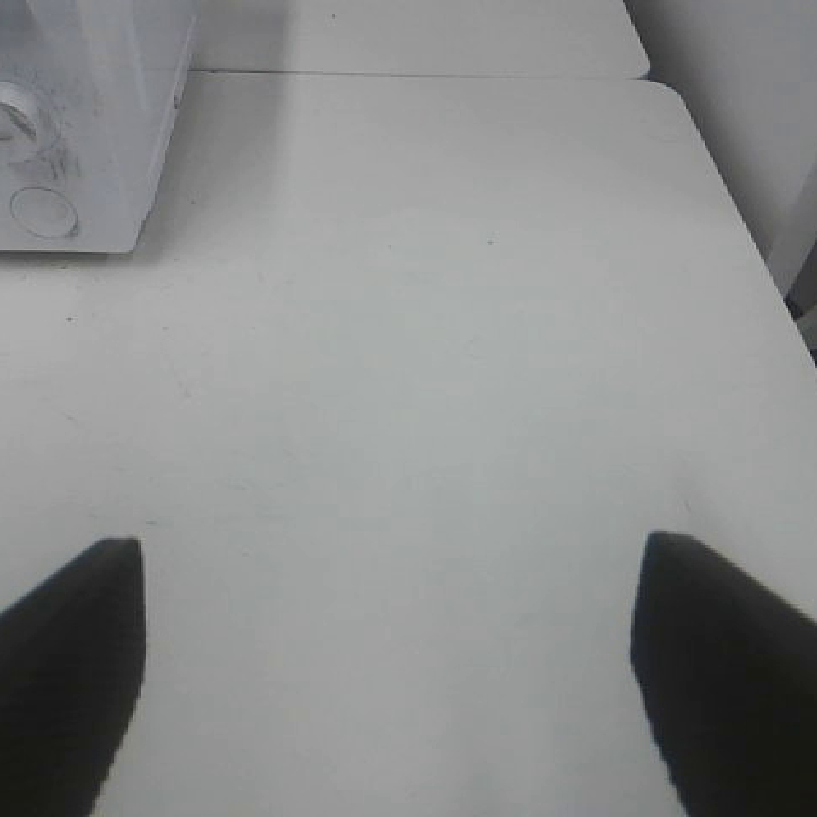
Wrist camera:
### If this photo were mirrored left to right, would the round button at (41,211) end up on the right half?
Yes.

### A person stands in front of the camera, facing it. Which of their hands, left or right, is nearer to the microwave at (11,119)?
Right.

